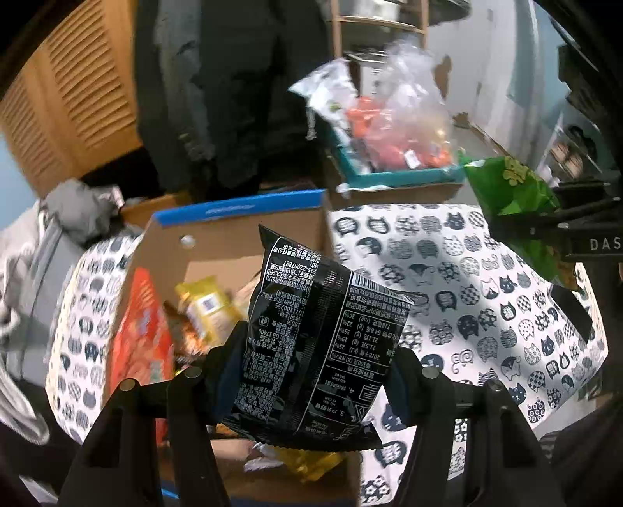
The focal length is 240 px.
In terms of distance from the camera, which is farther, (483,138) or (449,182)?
(483,138)

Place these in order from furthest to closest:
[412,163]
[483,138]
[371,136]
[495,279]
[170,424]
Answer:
[483,138] → [412,163] → [371,136] → [495,279] → [170,424]

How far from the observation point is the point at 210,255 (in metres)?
0.339

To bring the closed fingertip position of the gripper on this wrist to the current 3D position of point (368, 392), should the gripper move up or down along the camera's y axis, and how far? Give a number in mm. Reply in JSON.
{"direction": "down", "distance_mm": 18}

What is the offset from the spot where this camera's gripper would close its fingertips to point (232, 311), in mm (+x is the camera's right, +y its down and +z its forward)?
(-68, 8, 70)

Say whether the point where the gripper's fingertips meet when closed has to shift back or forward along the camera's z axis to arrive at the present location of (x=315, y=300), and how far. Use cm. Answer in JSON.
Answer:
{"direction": "back", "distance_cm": 3.6}

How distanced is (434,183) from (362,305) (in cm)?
55.2

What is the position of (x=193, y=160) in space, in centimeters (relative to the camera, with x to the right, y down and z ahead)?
(-28.9, -25.3, 50.4)

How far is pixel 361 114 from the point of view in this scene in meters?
0.482

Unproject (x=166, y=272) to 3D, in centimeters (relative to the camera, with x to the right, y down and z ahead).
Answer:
(-19.7, 1.3, 28.7)

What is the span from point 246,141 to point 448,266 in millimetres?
473

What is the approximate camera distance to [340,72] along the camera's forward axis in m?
0.475

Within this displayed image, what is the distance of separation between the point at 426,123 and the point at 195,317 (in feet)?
1.872

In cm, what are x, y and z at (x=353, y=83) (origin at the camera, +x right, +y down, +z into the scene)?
(13.5, -55.6, 58.1)

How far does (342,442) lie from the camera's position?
0.084m

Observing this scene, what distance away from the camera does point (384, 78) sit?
441 mm

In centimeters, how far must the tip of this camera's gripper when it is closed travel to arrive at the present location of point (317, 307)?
4.0

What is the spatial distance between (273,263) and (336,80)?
61.3cm

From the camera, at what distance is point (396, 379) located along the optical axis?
0.077 meters

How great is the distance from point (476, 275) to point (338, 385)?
0.350m

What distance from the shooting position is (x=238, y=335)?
0.094 m

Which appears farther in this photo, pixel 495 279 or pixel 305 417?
pixel 495 279

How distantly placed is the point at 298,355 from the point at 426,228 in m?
0.342

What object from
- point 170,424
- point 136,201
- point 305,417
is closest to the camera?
point 170,424

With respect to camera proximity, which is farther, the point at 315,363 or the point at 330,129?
the point at 330,129

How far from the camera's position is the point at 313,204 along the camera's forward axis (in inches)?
10.56

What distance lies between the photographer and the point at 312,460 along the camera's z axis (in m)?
0.159
